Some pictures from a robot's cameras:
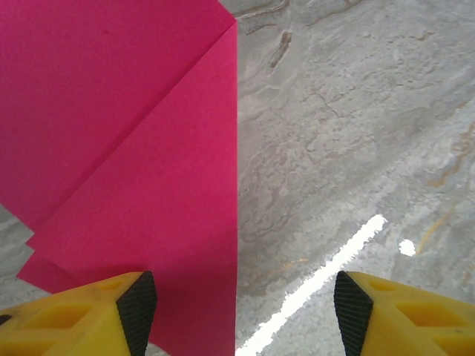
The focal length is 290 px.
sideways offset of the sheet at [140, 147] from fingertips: Left: 34 mm
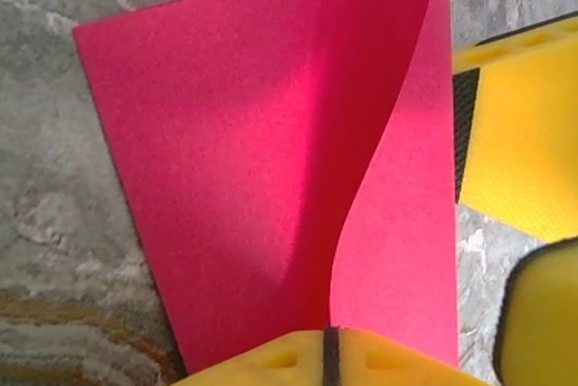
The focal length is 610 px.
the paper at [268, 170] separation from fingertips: 32 mm
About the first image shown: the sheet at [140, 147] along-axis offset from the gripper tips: 20 mm
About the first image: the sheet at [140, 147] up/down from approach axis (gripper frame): Up: 40 mm
